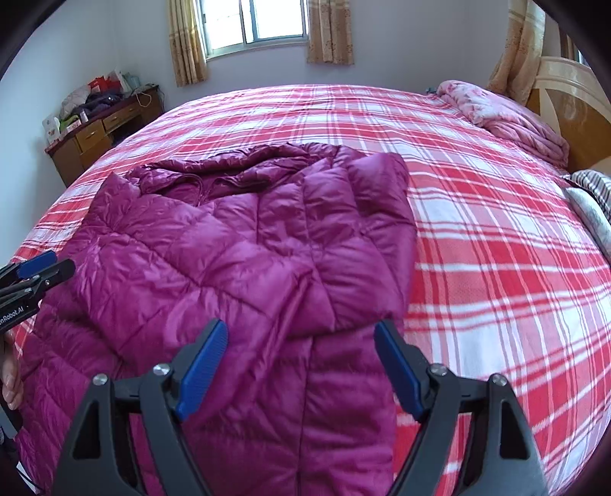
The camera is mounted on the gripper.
The point at (295,161) lies at roughly 24.6 centimeters from the camera.
Depth-wise, the point at (225,110) exceeds the point at (485,190) by 37.5 centimeters.
Between the point at (400,279) and the point at (336,400), the one closer to the camera is the point at (336,400).
Comparing the point at (326,363) with the point at (420,293), the object at greater depth is the point at (420,293).
